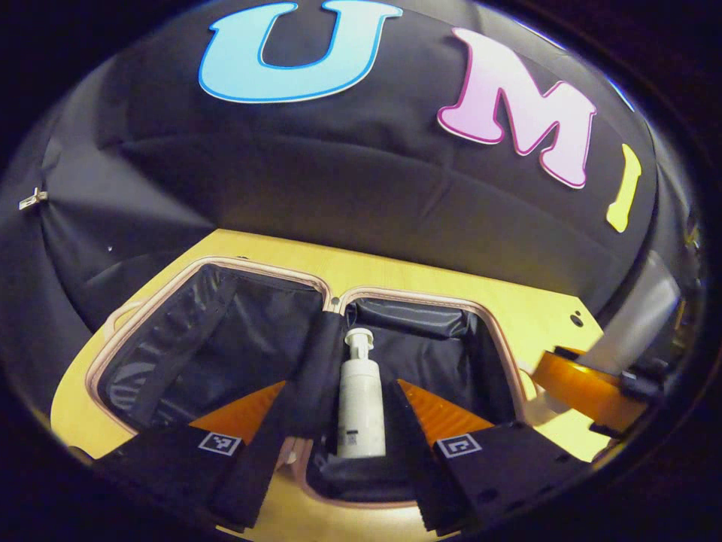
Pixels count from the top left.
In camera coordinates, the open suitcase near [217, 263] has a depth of 33.6 centimetres.
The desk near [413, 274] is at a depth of 51.3 centimetres.
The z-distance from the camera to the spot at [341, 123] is 29.6 centimetres.
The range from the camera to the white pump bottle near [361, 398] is 17.9 centimetres.
